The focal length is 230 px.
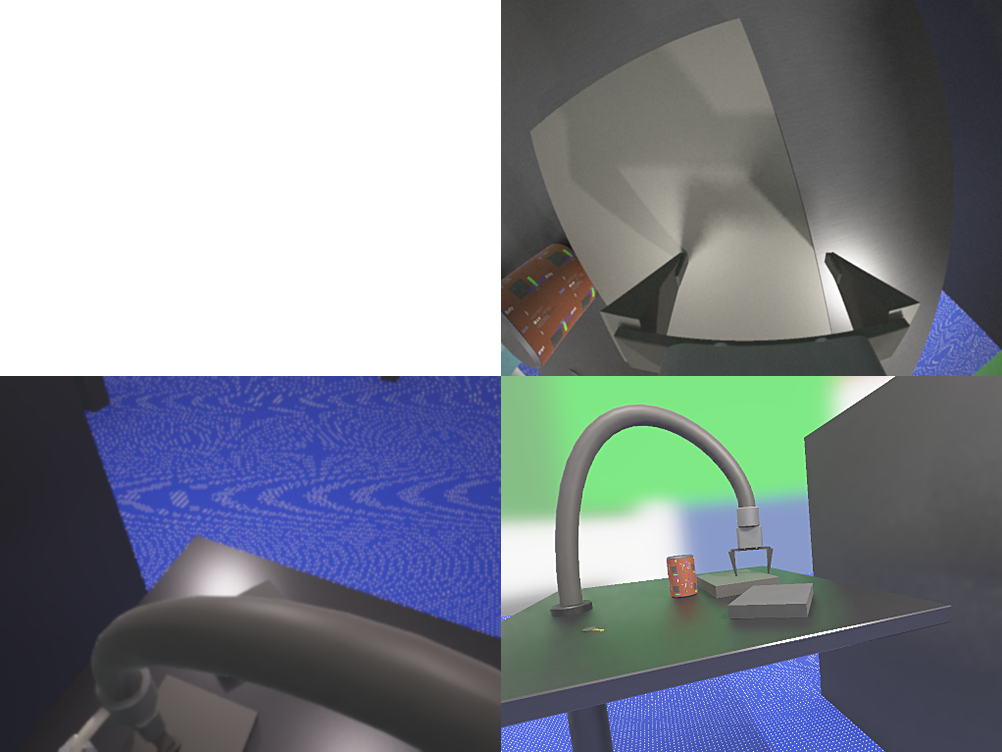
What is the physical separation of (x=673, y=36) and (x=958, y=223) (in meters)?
0.660

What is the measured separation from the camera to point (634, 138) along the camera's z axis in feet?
0.405

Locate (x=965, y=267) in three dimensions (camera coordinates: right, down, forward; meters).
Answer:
(0.542, 0.199, 0.381)

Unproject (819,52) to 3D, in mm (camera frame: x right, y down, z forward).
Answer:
(50, -99, 144)

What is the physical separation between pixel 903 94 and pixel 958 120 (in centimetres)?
38.0

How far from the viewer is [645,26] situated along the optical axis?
5.29 inches

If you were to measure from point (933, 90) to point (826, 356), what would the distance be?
219mm

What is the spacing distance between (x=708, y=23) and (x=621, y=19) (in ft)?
0.246

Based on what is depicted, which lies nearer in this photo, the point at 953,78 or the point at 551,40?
the point at 551,40

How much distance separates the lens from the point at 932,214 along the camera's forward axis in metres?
0.176

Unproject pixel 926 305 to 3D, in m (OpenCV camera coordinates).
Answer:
(0.220, 0.145, 0.205)

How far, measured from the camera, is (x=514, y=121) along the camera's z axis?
0.142 metres

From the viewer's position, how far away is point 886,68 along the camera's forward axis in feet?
0.479

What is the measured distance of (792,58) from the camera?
145 mm

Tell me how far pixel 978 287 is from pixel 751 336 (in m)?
0.587

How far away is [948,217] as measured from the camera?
0.178 metres

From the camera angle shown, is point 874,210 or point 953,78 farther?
point 953,78

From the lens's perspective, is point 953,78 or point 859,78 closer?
point 859,78

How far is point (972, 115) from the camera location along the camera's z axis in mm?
298

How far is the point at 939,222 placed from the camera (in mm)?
178

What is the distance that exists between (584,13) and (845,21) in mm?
224
